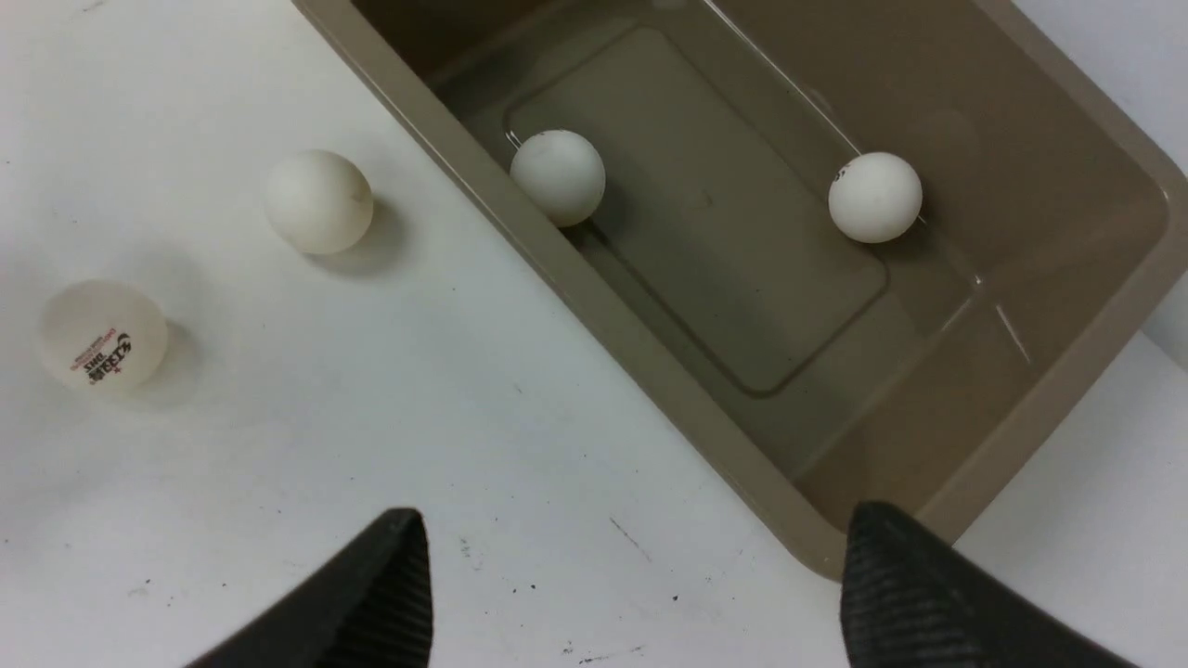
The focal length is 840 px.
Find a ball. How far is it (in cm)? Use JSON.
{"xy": [319, 202], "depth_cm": 31.2}
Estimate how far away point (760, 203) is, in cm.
39.5
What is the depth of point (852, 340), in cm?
38.1
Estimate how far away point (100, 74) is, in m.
0.352
